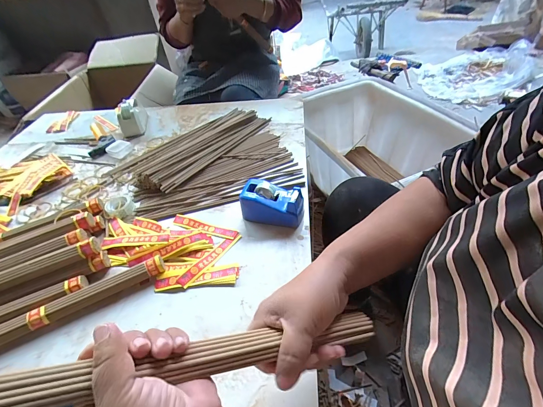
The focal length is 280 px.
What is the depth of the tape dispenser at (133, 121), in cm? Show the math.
Edges: (131, 98), (131, 138)
Real size ≈ 10.4 cm
Apparent size = 138 - 98 = 40 px
Distance from the camera = focal length · real size / apparent size = 280 · 10.4 / 40 = 72.8 cm
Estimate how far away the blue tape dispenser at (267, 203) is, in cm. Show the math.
Edges: (239, 198), (303, 208)
Real size ≈ 10.9 cm
Apparent size = √((303 - 239)² + (208 - 198)²) = 65 px
Distance from the camera = focal length · real size / apparent size = 280 · 10.9 / 65 = 47.0 cm
